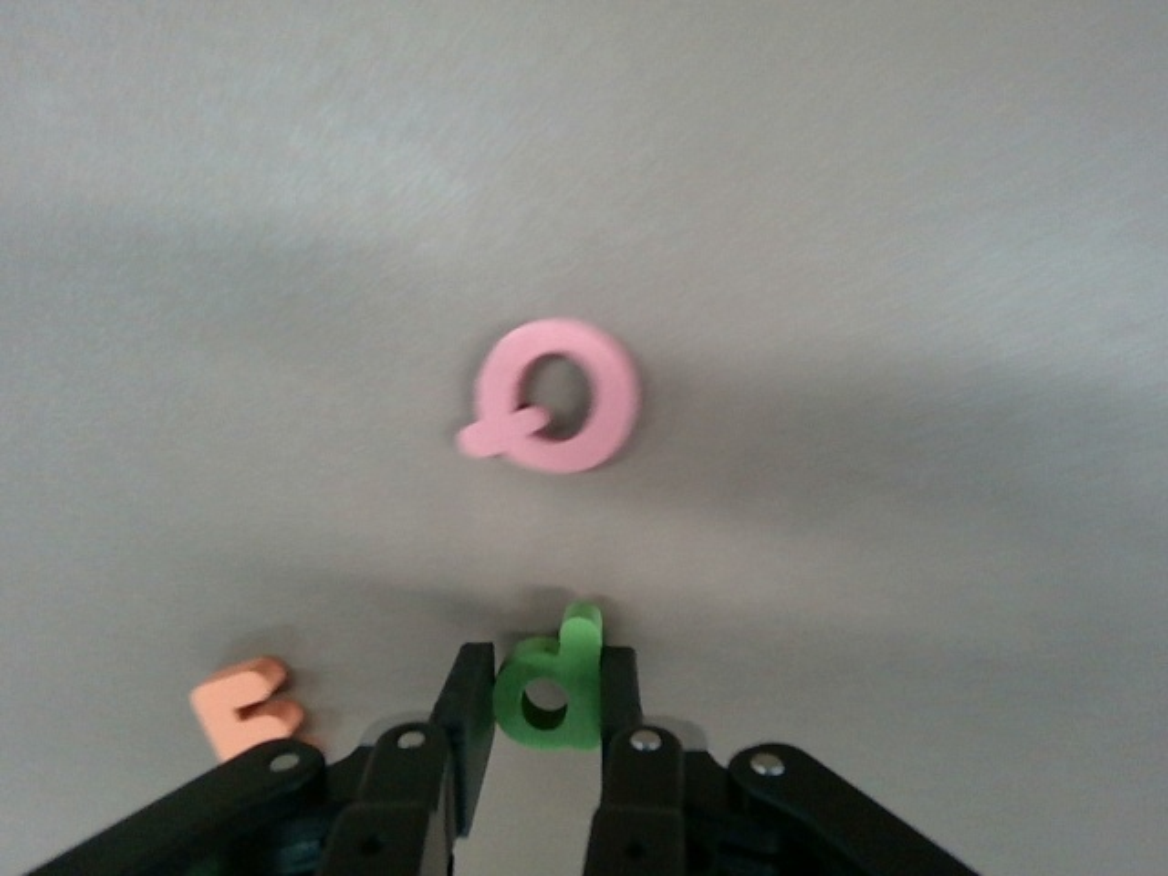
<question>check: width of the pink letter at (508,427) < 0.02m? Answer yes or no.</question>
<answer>no</answer>
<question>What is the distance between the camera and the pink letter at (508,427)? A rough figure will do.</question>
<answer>~0.15m</answer>
